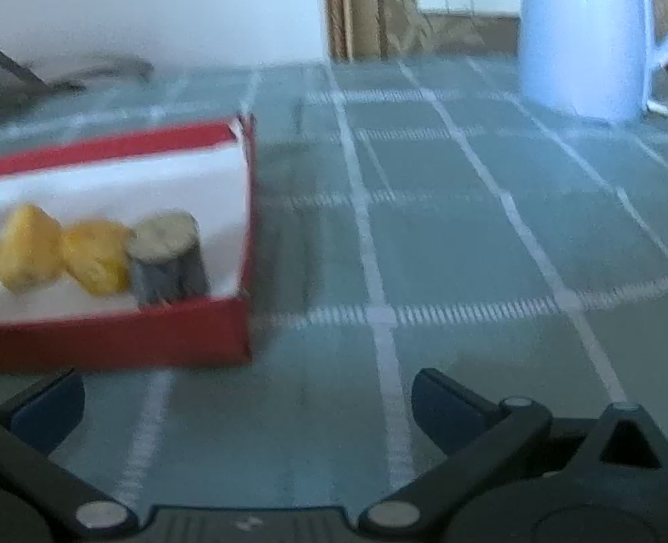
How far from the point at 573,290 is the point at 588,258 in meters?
0.033

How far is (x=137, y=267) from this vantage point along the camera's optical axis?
203 mm

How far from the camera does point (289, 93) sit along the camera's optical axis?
494 mm

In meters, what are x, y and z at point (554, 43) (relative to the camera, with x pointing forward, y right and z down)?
(0.423, 0.227, -0.218)

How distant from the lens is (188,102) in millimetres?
491

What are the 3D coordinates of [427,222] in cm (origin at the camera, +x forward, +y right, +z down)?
(27.9, 5.3, -2.7)

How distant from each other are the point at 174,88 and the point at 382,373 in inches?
18.82

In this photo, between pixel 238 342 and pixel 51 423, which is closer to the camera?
pixel 51 423

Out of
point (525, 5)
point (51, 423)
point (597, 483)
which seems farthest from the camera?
point (525, 5)

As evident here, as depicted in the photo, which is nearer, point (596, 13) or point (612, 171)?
point (612, 171)

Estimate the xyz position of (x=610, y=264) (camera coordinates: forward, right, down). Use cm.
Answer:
(24.1, 15.2, -0.2)

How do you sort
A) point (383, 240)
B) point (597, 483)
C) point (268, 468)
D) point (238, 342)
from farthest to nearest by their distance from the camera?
1. point (383, 240)
2. point (238, 342)
3. point (268, 468)
4. point (597, 483)

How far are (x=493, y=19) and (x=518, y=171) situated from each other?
1.531ft

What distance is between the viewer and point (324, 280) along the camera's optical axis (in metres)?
0.237

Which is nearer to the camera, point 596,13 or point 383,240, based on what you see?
point 383,240

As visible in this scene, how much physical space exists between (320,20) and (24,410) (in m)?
0.769

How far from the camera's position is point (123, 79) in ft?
1.967

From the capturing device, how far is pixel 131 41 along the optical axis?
71.5cm

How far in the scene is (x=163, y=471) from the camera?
0.152m

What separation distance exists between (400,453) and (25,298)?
0.655 feet

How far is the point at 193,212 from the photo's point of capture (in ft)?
0.946

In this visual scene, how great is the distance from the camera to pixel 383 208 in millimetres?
293

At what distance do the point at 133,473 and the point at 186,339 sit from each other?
0.177ft
